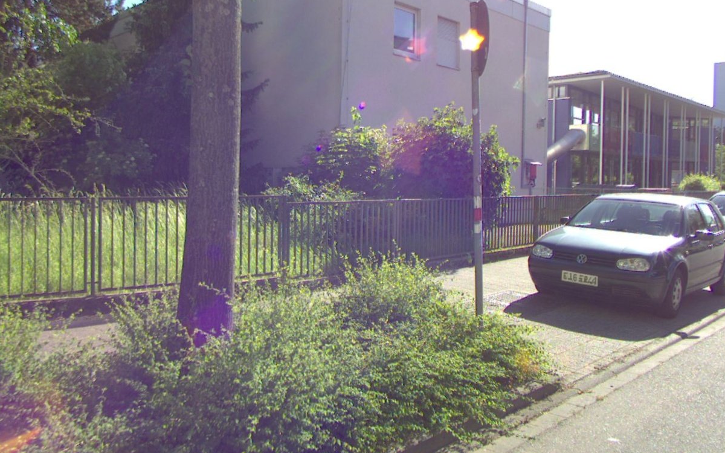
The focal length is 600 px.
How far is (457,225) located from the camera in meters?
12.3

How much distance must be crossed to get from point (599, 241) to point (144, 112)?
9927 millimetres

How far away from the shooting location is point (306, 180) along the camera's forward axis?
1201 cm

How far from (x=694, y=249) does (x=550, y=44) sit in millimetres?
18748

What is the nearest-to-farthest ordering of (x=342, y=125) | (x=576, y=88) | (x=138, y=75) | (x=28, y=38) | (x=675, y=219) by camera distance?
(x=28, y=38) < (x=675, y=219) < (x=138, y=75) < (x=342, y=125) < (x=576, y=88)

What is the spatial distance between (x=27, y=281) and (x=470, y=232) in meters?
7.86

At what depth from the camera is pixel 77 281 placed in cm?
643

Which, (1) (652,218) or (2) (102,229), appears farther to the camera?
(1) (652,218)

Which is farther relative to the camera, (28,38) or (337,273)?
(337,273)

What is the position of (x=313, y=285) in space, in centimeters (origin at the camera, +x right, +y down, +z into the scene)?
(-69, 78, 832)

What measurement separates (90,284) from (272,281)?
228 cm

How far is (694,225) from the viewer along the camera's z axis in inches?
333

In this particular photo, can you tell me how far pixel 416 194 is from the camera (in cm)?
1228

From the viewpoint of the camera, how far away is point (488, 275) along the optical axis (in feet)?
32.7

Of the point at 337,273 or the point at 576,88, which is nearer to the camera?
the point at 337,273

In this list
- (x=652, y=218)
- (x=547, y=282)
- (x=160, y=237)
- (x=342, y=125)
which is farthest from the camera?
(x=342, y=125)

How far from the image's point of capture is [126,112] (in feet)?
42.4

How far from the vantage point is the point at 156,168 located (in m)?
13.2

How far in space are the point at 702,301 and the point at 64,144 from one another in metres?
11.6

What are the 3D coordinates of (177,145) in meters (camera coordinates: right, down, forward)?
(-4.31, -1.82, 13.49)

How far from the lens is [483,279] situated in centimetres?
952

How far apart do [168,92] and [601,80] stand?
2815 cm

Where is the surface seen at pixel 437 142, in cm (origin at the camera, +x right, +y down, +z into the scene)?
(138, -155, 1170)
